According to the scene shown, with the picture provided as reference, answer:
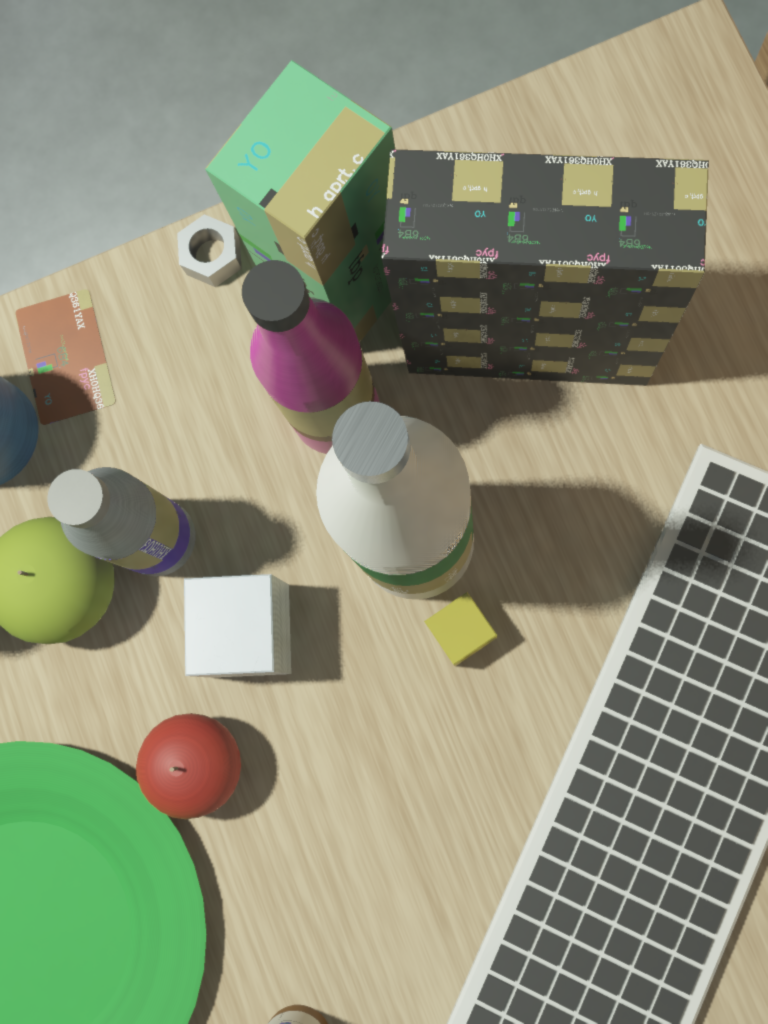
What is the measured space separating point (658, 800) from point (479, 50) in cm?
130.6

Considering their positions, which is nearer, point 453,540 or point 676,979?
point 453,540

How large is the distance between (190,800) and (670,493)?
0.356m

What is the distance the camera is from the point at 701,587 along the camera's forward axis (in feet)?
2.339

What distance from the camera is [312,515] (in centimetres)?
75.9

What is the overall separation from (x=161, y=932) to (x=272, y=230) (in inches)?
16.94

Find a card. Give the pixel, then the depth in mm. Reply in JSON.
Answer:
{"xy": [65, 357], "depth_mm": 791}

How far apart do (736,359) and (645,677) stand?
0.713 ft

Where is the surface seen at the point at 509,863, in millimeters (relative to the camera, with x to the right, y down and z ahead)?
(78, 218, 713)

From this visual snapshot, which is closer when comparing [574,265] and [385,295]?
[574,265]

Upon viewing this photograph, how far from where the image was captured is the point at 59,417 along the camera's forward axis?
784 millimetres

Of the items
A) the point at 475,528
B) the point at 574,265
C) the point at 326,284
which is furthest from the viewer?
the point at 475,528

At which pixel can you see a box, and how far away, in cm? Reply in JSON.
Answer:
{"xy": [542, 262], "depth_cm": 56.0}

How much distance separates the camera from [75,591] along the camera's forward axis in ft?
2.292

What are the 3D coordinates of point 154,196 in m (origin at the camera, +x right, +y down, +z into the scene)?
(-0.338, -0.464, 1.694)

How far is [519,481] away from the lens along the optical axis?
0.751 meters

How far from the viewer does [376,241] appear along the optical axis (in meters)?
0.674

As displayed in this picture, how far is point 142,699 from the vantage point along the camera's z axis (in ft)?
2.458

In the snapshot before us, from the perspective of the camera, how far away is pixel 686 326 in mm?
757
